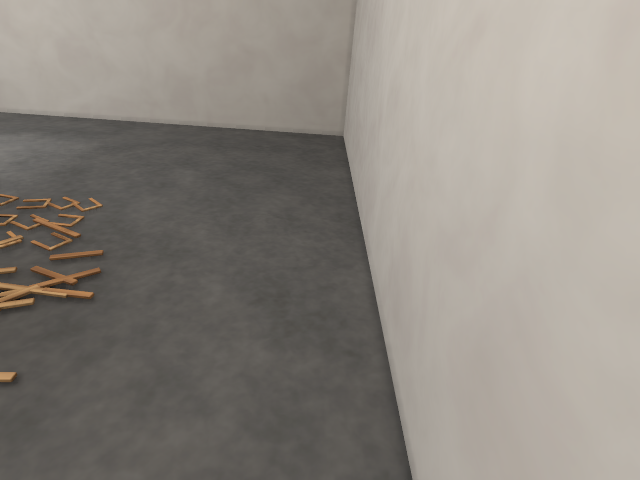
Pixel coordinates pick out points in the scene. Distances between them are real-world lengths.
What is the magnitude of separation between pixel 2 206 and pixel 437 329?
2.26m

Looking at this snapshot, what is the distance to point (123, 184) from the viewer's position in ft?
7.78

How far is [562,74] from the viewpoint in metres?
0.46

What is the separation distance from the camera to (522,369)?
50.5 cm

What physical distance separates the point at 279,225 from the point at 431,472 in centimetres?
142.4

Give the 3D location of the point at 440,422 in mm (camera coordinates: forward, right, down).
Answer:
(781, 242, 366)

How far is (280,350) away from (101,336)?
1.929 ft

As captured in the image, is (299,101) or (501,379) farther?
(299,101)

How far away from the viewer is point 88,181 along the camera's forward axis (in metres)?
2.38

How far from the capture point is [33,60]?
3437 millimetres

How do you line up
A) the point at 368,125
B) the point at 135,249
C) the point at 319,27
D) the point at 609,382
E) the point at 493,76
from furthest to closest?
1. the point at 319,27
2. the point at 368,125
3. the point at 135,249
4. the point at 493,76
5. the point at 609,382

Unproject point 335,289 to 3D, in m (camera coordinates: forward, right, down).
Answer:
(1.588, 0.063, 0.202)

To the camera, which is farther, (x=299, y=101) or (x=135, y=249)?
(x=299, y=101)

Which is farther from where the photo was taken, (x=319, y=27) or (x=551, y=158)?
(x=319, y=27)

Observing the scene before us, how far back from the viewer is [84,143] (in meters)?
3.01

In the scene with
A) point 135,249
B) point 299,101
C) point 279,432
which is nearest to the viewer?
point 279,432

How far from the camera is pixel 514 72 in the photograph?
0.57 meters

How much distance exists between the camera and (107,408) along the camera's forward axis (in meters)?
1.05

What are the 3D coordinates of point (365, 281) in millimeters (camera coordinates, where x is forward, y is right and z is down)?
(1653, 193, 176)

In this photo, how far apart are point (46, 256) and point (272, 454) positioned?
132.8cm

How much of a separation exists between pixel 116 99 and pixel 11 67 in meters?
0.91

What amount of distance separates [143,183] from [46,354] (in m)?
1.42

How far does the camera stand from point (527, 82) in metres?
0.54
